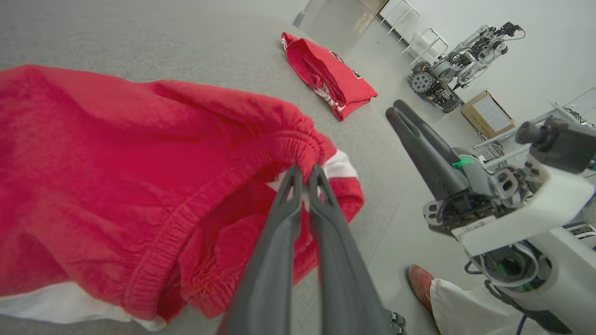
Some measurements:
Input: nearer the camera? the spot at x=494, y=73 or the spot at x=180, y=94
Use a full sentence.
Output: Of the spot at x=494, y=73 and the spot at x=180, y=94, the lower depth value goes to the spot at x=180, y=94.
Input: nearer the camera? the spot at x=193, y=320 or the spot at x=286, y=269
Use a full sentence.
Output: Of the spot at x=193, y=320 and the spot at x=286, y=269, the lower depth value goes to the spot at x=286, y=269.
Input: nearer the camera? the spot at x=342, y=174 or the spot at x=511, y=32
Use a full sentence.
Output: Of the spot at x=342, y=174 and the spot at x=511, y=32, the lower depth value goes to the spot at x=342, y=174.
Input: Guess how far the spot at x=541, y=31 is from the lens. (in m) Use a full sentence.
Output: The distance between the lens and the spot at x=541, y=31 is 2.445 metres.
